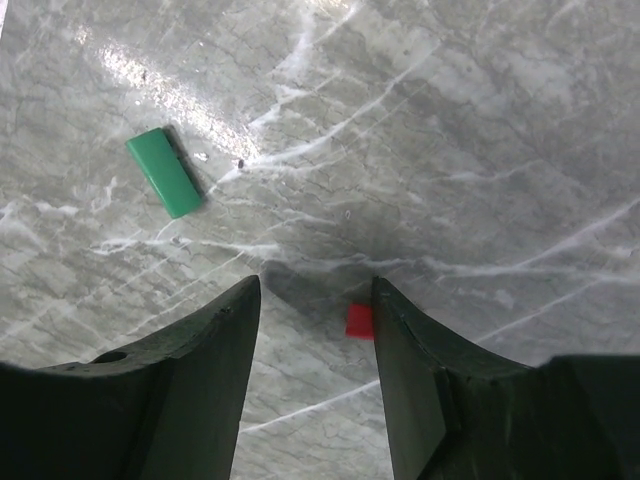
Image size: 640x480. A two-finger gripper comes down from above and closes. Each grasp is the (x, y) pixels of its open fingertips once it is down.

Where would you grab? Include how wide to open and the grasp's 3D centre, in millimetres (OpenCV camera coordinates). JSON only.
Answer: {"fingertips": [[143, 107], [199, 230]], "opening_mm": 47, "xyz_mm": [-56, -24, 141]}

